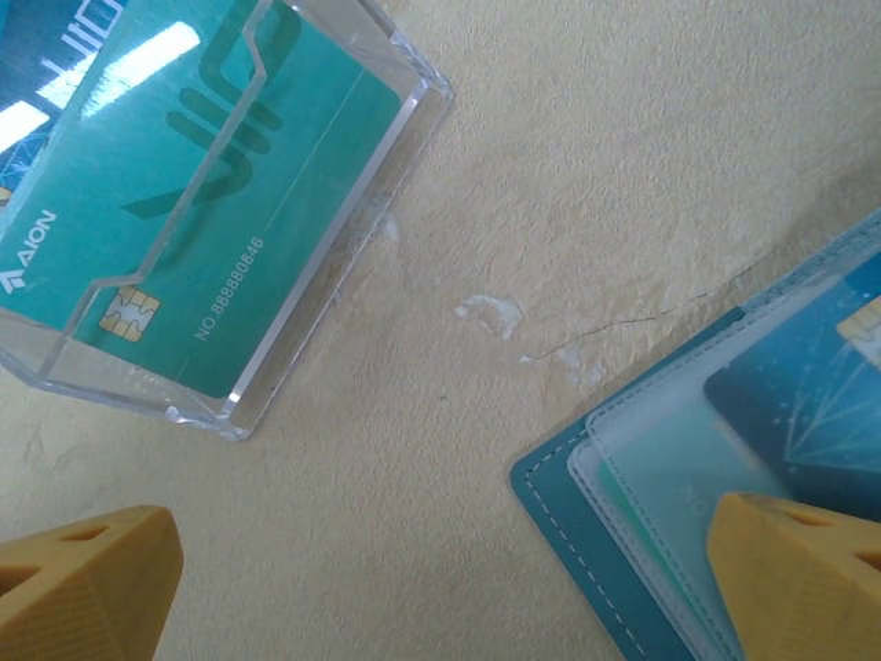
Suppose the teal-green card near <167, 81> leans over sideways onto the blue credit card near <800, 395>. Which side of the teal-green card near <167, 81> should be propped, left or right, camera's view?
right
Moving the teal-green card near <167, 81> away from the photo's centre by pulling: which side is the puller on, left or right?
left
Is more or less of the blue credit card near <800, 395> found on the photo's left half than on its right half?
less
